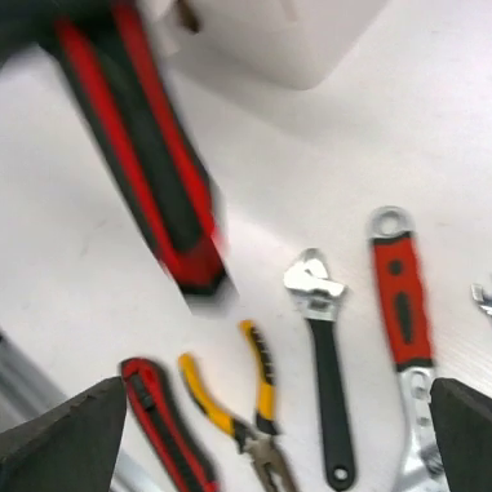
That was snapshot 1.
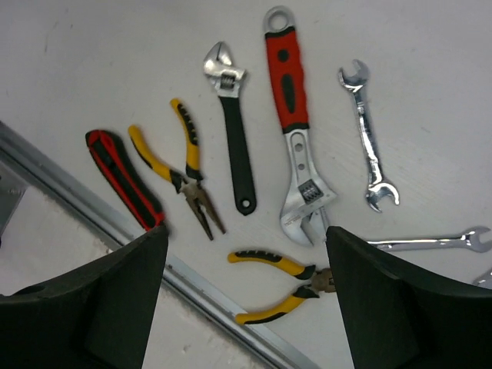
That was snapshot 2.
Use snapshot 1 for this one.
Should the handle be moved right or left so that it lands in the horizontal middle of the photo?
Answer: left
